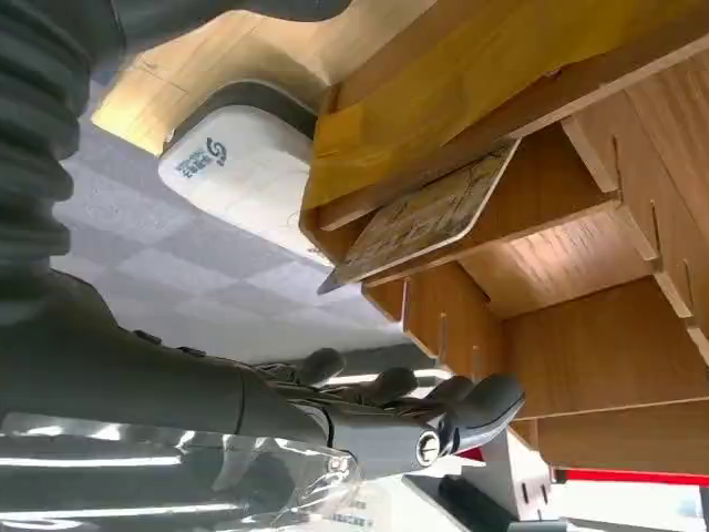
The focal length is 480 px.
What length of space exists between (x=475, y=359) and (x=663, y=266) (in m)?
0.110

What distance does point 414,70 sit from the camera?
15.8 cm

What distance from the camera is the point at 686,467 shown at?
18.5 cm

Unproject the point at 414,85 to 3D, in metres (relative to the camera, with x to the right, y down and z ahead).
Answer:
(0.020, -0.059, 0.157)

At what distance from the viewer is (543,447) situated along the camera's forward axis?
0.772ft

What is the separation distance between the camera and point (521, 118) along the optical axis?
0.117 metres

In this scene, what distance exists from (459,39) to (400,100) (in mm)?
27

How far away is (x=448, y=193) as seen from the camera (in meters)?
0.128

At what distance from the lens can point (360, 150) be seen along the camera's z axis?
165 millimetres

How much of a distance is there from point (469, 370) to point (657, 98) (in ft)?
0.434

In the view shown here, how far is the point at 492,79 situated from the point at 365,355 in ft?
12.086

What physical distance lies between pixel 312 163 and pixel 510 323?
134mm

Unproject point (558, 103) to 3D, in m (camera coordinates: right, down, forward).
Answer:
(0.048, -0.038, 0.109)

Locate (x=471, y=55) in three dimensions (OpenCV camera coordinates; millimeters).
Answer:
(35, -62, 140)

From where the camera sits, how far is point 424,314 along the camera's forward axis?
7.97 inches

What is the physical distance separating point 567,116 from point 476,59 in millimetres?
40

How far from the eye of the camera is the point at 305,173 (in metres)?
0.211

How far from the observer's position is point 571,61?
0.362 ft
